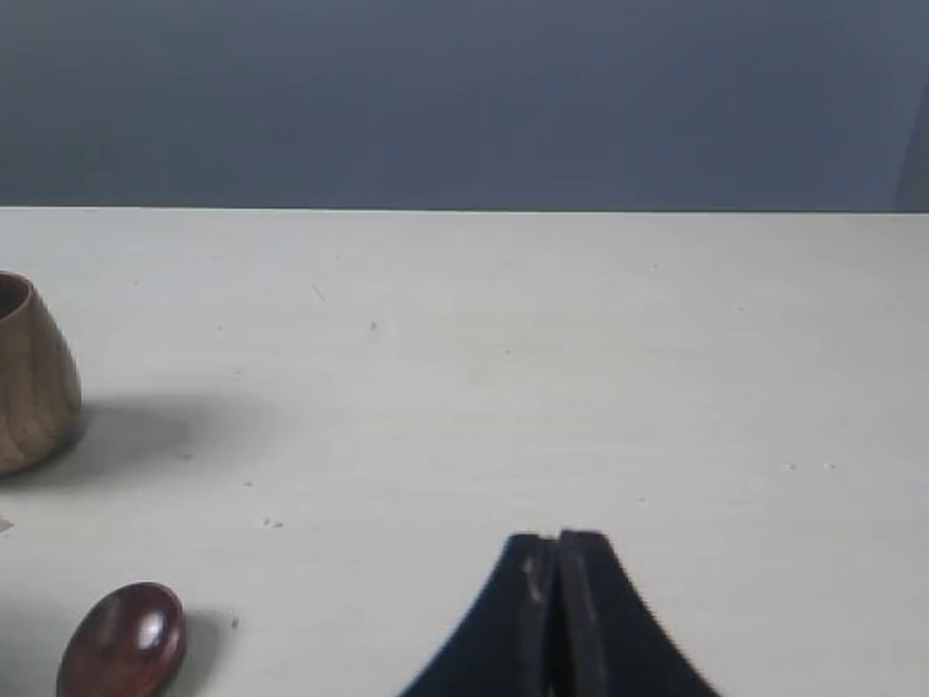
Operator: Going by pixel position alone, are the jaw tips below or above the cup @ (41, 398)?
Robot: Below
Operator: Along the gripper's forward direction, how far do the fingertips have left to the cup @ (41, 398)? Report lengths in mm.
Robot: 260 mm
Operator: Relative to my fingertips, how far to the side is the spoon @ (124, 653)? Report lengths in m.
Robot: Left: 0.15 m
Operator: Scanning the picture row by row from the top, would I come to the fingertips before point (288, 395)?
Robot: No
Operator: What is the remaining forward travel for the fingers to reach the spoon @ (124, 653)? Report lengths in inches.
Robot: 6 in
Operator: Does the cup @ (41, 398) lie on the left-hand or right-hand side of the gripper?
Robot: Left
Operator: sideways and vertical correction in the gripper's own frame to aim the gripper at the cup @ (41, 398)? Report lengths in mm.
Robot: Left: 227 mm, down: 79 mm
